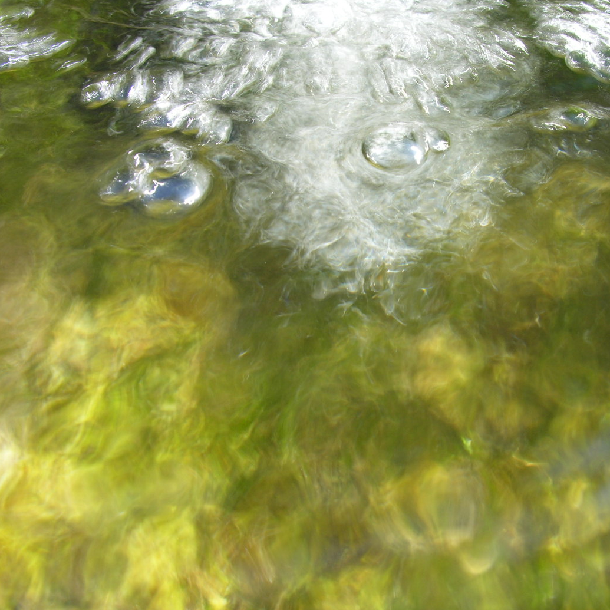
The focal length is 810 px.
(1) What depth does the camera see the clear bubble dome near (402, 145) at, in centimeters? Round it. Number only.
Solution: 20
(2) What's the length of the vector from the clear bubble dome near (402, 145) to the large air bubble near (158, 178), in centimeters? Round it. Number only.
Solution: 6
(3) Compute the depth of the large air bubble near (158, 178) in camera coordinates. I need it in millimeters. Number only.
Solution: 189
